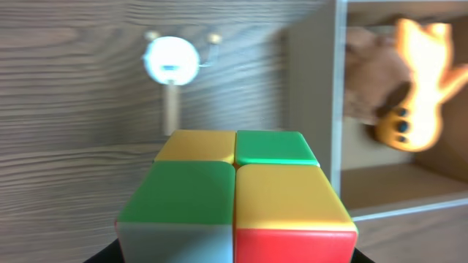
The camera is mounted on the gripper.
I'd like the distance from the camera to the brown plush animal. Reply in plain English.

Seen from the camera, the brown plush animal lies at a depth of 18.2cm.

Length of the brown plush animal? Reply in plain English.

Lengthwise, the brown plush animal comes in at around 7.1cm.

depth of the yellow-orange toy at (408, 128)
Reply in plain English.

The estimated depth of the yellow-orange toy at (408, 128) from the camera is 25.1cm.

